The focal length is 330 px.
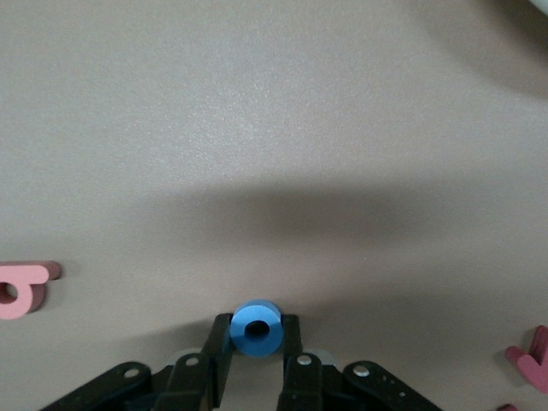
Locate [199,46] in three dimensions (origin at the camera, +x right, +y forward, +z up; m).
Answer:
(-0.033, 0.141, 0.069)

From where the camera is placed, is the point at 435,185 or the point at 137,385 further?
the point at 435,185

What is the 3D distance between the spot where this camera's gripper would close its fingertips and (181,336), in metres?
0.04

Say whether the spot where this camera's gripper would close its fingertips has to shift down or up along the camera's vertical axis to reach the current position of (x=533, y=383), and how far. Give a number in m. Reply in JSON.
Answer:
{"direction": "down", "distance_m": 0.019}

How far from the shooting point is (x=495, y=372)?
0.16m

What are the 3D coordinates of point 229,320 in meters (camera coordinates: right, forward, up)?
(-0.022, 0.154, -0.052)

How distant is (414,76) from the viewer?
0.14m

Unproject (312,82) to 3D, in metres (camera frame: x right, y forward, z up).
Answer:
(0.015, 0.143, 0.055)

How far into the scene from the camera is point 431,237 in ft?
0.50

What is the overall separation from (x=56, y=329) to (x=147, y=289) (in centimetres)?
4.9

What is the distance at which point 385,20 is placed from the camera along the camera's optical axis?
14.0 centimetres

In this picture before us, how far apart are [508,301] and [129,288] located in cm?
17.9

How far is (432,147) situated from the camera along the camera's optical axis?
14.7cm

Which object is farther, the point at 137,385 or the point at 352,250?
the point at 352,250

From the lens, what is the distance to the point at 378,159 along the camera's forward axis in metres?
0.15

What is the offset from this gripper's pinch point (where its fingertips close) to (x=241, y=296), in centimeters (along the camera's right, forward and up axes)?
(-0.6, -1.0, 2.1)

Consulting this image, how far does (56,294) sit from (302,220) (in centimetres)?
12.0

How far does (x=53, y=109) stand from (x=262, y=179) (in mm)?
96

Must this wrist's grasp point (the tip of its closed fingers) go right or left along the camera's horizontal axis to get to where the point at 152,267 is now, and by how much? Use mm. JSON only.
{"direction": "left", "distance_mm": 47}

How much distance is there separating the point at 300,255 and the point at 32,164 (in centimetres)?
12.7

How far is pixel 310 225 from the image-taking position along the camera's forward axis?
151 mm

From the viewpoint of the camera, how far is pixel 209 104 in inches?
5.66

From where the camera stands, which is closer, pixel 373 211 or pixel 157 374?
pixel 157 374

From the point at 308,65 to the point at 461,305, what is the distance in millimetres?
131

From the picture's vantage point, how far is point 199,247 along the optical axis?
152mm
